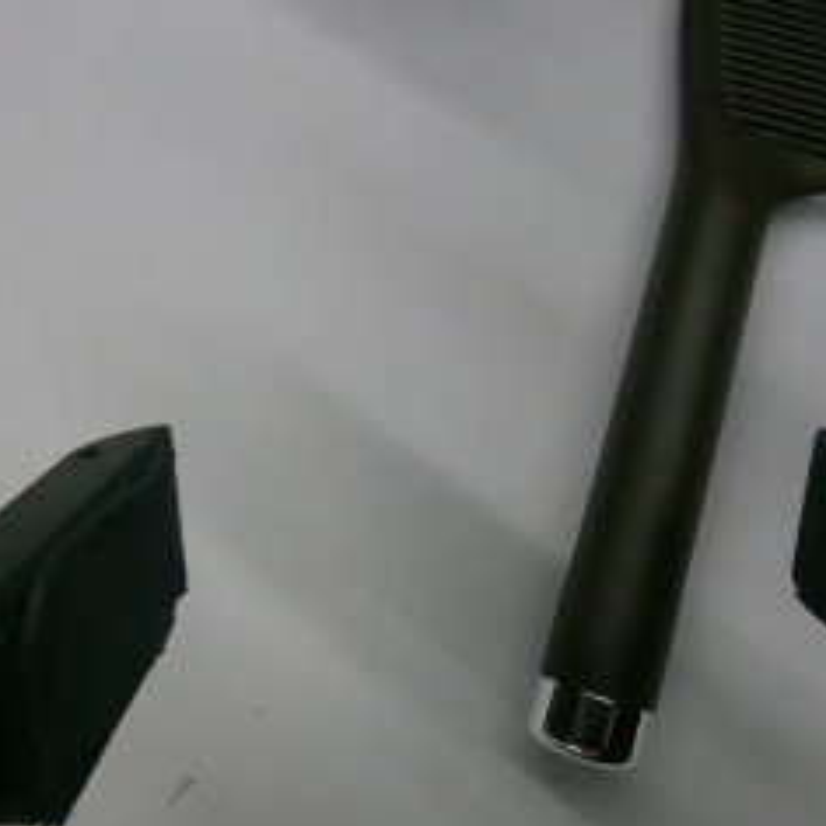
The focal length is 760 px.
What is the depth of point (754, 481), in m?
0.141
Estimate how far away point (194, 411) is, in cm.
15.3
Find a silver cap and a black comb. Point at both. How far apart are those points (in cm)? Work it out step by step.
Silver cap: at (582, 726), depth ≈ 12.6 cm
Black comb: at (806, 71), depth ≈ 15.0 cm
Offset across the image ≈ 13.0 cm
Depth offset = 15.0 − 12.6 = 2.4 cm
Straight-line distance = √(offset across the image² + depth offset²) = √(13.0² + 2.4²) = 13.2 cm
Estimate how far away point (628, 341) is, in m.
0.148
